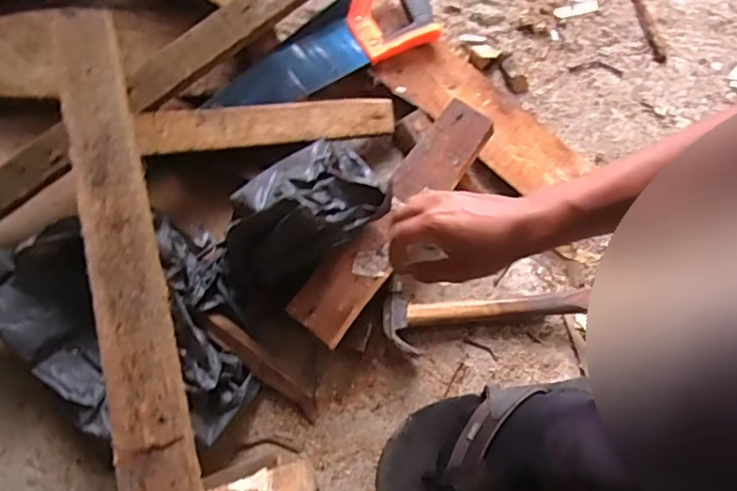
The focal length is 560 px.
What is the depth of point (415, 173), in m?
0.605
